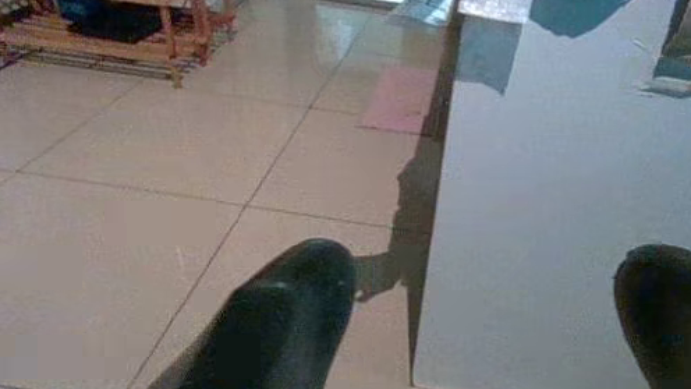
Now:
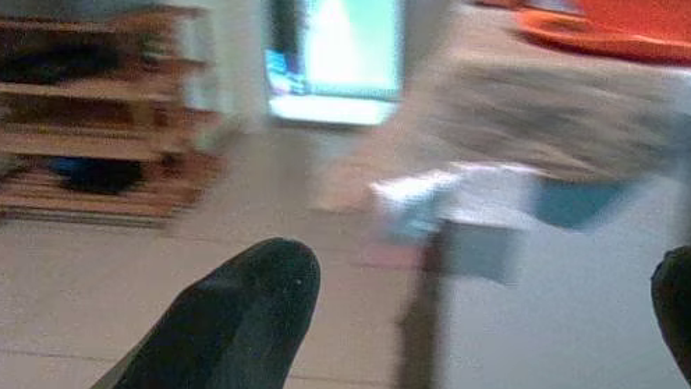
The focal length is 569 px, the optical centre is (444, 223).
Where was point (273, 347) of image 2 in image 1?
on the gripper
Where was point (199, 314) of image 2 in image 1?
on the gripper
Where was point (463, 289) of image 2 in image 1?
[465, 88]
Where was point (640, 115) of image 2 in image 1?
out of view
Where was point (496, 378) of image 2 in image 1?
[488, 178]
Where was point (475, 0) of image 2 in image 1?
out of view
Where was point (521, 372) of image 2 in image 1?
[510, 174]
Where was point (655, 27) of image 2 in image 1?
out of view
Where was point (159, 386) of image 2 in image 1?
on the gripper
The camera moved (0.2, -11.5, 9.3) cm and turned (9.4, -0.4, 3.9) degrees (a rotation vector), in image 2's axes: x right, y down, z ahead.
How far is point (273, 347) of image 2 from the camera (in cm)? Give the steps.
Same point in image 1: it moves with the camera, so can't triangulate
Depth ≈ 8.4 cm
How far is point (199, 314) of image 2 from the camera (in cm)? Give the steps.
Same point in image 1: it moves with the camera, so can't triangulate
Depth ≈ 7.1 cm
